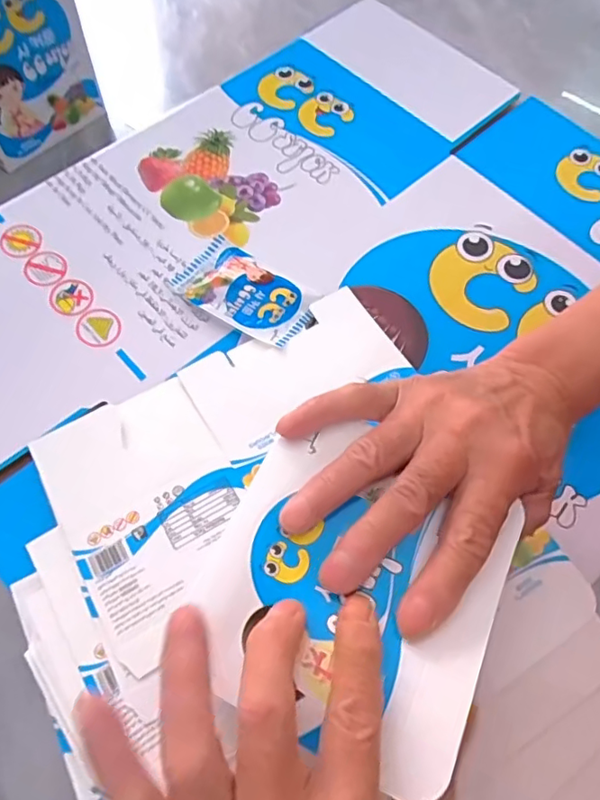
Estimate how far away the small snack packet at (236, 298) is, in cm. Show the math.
Edge pixels: (191, 262), (305, 329)
Physical span ≈ 9.9 cm
Apparent span = √((305 - 191)² + (329 - 262)²) = 132 px
Focal length ≈ 550 px
Depth = focal length · physical span / apparent span = 550 · 9.9 / 132 = 41.2 cm
